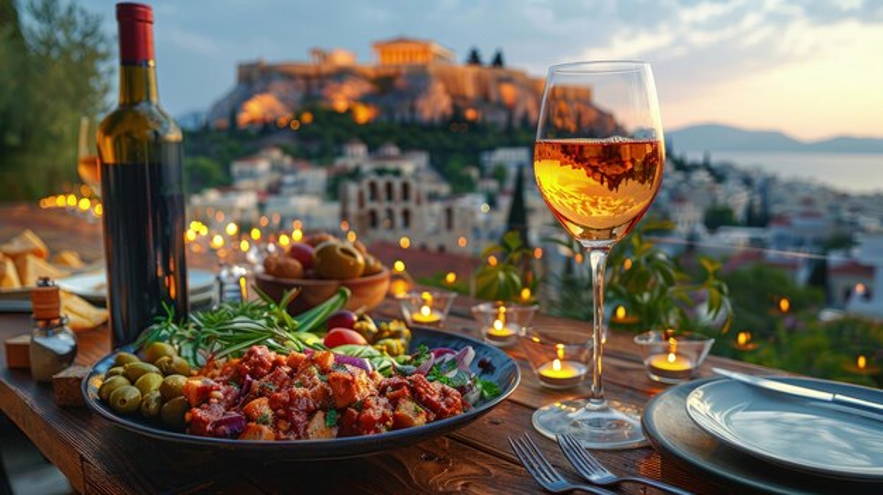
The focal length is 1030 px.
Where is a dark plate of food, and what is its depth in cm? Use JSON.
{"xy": [344, 404], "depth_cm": 64.9}
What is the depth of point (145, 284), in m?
0.868
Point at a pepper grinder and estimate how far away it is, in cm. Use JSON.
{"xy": [50, 333], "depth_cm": 84.3}
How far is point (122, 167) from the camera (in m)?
0.857
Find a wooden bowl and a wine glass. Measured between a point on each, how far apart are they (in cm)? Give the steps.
Wooden bowl: at (326, 289), depth ≈ 99.8 cm
Wine glass: at (598, 203), depth ≈ 70.2 cm
Difference in the image plane ≈ 22.9 cm
Depth difference = 99.8 - 70.2 = 29.6 cm
Distance = sqrt(difference in the image plane^2 + depth difference^2) = sqrt(22.9^2 + 29.6^2) = 37.4 cm
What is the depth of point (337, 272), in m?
1.021
